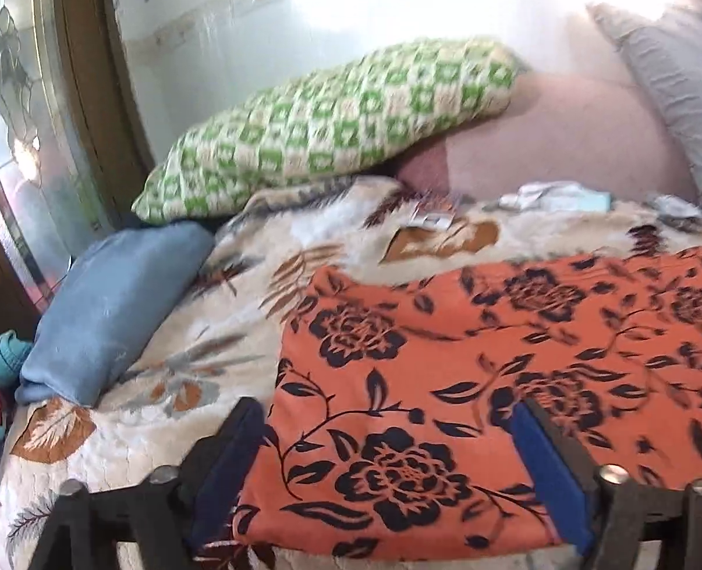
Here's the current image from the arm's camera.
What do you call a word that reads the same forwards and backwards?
A palindrome
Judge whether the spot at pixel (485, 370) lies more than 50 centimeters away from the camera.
no
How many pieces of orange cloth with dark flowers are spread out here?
There is one piece of orange cloth with dark flowers.
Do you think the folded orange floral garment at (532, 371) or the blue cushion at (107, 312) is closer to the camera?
folded orange floral garment
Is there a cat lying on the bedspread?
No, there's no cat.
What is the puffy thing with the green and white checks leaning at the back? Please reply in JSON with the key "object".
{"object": "pillow"}
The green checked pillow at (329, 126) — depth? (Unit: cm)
48.7
